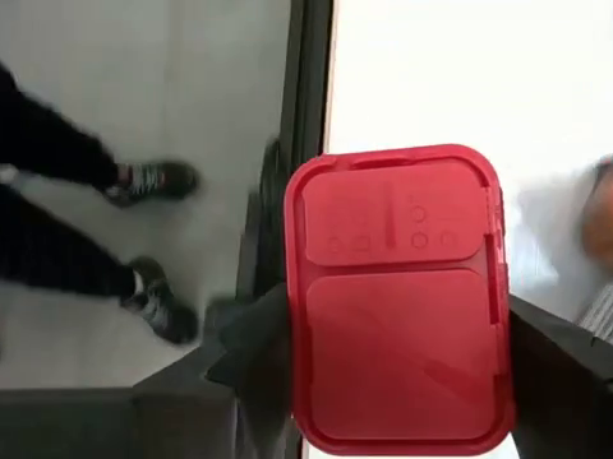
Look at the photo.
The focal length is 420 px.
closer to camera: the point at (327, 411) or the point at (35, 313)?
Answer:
It looks like the point at (327, 411) is nearer.
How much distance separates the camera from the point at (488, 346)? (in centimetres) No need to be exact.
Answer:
Maybe 8 centimetres.
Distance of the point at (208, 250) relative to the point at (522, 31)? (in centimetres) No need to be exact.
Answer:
Close to 101 centimetres.
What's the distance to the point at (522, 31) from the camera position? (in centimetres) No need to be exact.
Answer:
I'd say 18 centimetres.
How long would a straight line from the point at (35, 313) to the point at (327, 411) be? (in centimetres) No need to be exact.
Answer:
The distance is about 132 centimetres.
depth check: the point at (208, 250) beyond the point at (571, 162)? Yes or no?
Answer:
Yes
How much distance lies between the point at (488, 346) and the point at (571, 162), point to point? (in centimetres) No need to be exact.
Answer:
That's roughly 13 centimetres.
